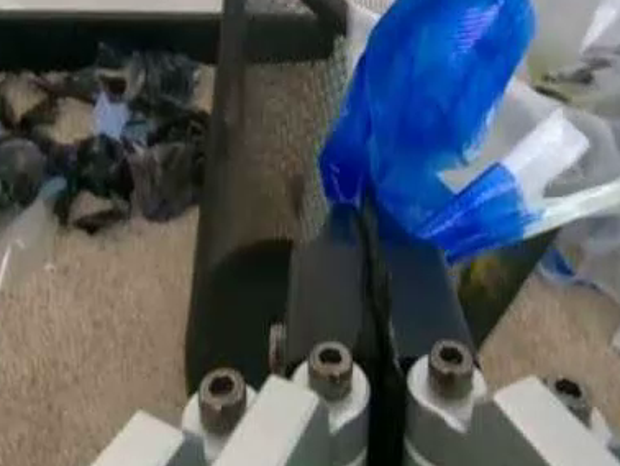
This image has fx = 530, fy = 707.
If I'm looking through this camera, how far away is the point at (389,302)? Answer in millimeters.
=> 101mm
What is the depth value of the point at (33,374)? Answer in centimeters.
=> 35.9cm
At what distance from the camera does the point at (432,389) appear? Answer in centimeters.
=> 8.4cm
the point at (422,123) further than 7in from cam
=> no
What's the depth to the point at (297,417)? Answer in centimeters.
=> 7.4cm
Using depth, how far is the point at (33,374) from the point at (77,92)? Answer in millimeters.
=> 238mm
